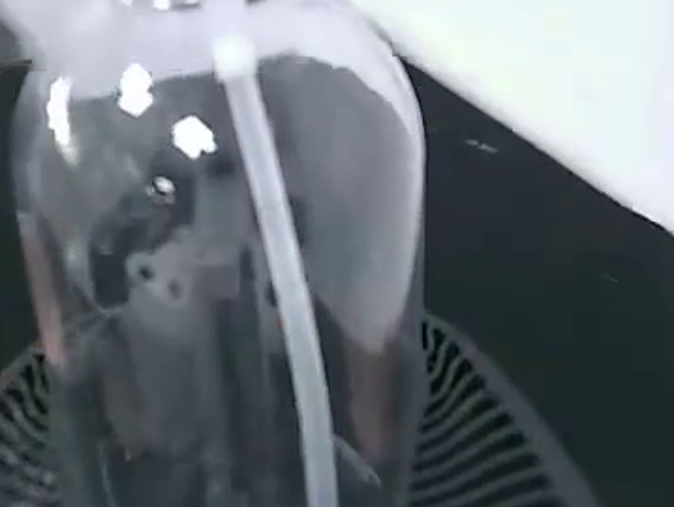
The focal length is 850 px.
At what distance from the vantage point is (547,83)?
1.580 ft

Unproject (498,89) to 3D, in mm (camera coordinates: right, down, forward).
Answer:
(96, -98, 506)

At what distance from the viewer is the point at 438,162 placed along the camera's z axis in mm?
426

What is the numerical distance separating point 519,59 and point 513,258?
158 mm

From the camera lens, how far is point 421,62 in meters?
0.540

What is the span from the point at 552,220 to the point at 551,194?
20mm

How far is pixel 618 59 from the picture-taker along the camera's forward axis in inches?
17.59

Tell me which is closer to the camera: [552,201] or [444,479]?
[444,479]

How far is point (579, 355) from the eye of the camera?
0.352m

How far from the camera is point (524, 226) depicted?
400mm

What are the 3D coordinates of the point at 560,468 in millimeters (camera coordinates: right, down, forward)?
(24, 23, 94)

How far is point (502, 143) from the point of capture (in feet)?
1.468

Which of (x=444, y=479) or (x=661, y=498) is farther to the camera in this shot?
(x=661, y=498)

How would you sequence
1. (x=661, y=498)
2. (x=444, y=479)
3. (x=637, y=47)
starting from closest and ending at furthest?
(x=444, y=479) < (x=661, y=498) < (x=637, y=47)

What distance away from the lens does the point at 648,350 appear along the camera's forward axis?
362mm

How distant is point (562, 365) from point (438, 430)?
0.255 m

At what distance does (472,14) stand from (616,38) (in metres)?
0.091
